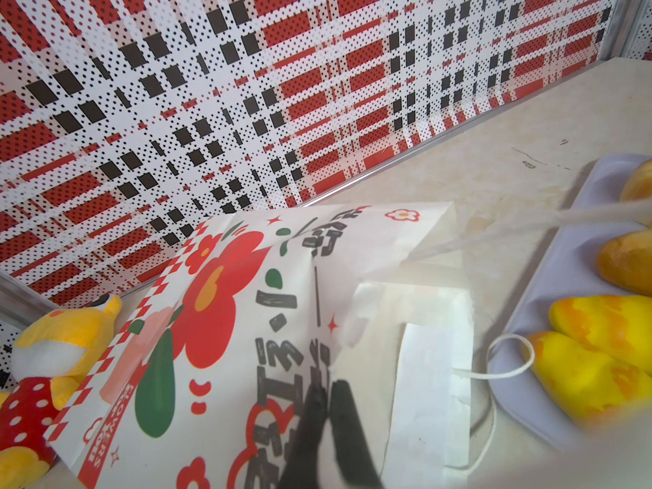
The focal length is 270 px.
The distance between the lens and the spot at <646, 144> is 37.9 centimeters.
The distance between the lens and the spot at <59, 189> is 38.3 centimeters.
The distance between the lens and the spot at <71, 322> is 33.6 centimeters.
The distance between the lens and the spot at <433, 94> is 53.9 centimeters.
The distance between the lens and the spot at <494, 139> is 47.9 centimeters.
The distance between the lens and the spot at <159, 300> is 22.3 centimeters.
